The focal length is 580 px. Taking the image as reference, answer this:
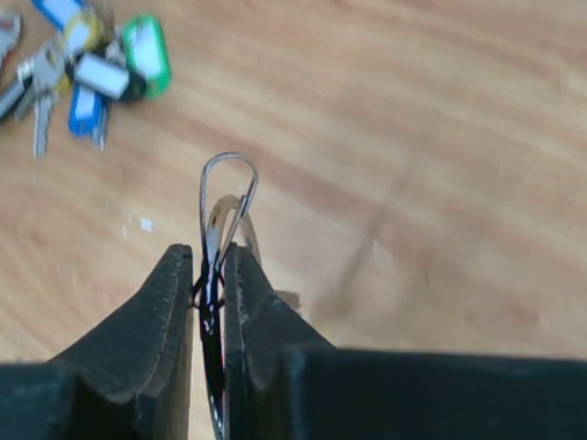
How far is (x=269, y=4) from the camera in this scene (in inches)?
11.44

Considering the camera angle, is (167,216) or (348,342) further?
(167,216)

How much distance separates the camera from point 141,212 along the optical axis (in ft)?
0.970

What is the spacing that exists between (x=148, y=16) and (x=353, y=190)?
15.0 centimetres

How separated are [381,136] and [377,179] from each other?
20 mm

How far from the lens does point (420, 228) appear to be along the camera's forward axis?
25.9cm

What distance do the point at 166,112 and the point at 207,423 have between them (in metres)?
0.226

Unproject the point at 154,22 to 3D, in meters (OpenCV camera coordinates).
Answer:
(-0.076, -0.107, 0.304)

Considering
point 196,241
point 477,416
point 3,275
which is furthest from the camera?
point 3,275

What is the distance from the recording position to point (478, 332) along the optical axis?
0.248 meters

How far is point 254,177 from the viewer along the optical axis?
28.0cm

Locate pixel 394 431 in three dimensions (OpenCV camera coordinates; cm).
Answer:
(0.5, 1.2, 3.4)

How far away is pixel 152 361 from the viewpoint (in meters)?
0.075

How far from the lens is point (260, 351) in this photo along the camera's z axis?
0.267 feet

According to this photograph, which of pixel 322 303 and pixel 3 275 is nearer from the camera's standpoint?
pixel 322 303

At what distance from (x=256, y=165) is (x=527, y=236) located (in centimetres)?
12.0

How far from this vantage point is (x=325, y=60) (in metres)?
0.279

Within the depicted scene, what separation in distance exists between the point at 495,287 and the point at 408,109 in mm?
83

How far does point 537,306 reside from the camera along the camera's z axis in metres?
0.244

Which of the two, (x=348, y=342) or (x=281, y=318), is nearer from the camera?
(x=281, y=318)

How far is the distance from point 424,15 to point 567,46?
5.9 cm

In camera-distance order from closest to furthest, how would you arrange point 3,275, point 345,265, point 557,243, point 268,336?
1. point 268,336
2. point 557,243
3. point 345,265
4. point 3,275

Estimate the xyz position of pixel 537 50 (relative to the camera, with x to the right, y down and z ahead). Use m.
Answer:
(0.100, -0.071, 0.255)
